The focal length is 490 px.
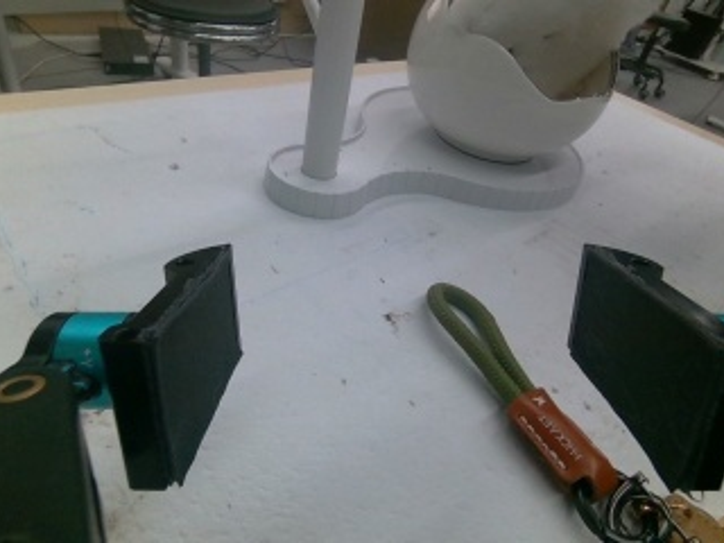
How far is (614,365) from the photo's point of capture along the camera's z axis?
0.303 feet

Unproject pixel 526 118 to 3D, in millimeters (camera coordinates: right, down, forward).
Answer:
(97, -90, 289)

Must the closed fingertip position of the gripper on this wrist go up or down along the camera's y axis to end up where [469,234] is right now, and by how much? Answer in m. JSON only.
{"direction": "up", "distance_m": 0.029}

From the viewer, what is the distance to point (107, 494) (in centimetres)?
14.0

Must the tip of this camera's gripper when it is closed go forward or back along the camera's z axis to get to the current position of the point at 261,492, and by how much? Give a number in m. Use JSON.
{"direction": "forward", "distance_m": 0.036}

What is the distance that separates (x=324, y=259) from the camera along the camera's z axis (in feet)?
0.794

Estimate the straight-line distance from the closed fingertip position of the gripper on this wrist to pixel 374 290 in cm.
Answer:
11.6

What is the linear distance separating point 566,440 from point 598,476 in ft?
0.047

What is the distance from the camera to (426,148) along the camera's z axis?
33.2cm

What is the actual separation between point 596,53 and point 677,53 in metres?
4.514

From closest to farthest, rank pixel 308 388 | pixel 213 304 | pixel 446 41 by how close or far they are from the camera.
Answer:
1. pixel 213 304
2. pixel 308 388
3. pixel 446 41

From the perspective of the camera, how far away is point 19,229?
21.7cm

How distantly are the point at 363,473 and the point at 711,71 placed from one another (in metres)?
4.864

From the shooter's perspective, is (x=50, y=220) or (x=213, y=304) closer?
(x=213, y=304)

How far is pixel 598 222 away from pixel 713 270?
0.241 ft

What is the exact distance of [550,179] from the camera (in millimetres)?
332

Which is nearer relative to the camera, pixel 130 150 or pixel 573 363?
pixel 573 363

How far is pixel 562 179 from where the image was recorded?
13.24 inches

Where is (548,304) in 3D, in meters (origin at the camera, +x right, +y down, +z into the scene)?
(0.094, 0.017, 0.248)

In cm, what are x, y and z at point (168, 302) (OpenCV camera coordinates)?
(-3.2, 0.5, 8.0)

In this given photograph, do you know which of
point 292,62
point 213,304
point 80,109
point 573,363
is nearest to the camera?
point 213,304

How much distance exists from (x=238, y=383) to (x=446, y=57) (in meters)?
0.221

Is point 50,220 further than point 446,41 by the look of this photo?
No

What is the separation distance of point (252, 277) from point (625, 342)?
165 millimetres

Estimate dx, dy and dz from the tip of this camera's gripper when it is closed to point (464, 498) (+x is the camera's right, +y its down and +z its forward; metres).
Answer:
(0.024, 0.067, 0.046)

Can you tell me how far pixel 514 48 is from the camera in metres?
0.286

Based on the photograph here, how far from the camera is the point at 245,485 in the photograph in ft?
0.492
